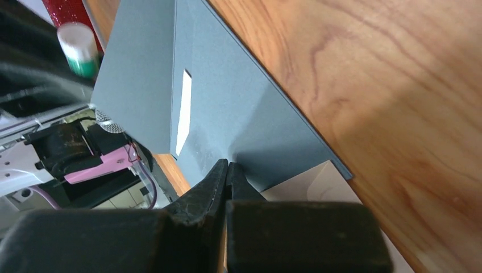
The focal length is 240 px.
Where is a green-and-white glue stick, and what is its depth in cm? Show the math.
Pixel: (74, 32)
Opposite edges: (65, 55), (95, 44)
Apparent size = sqrt((95 - 65)**2 + (55 - 44)**2) = 32 px
Actual size ~ 1.9 cm
Distance from the camera = focal length * actual size / apparent size = 240 * 1.9 / 32 = 14.2 cm
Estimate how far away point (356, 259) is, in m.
0.029
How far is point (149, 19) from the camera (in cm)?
12.3
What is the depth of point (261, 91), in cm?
9.7
